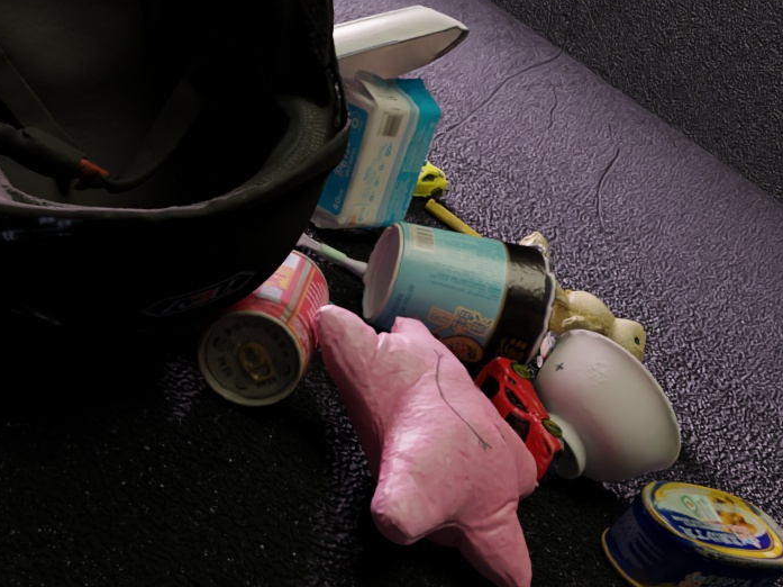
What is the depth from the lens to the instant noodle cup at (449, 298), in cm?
77.5
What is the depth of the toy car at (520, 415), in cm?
69.9
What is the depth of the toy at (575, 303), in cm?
92.6
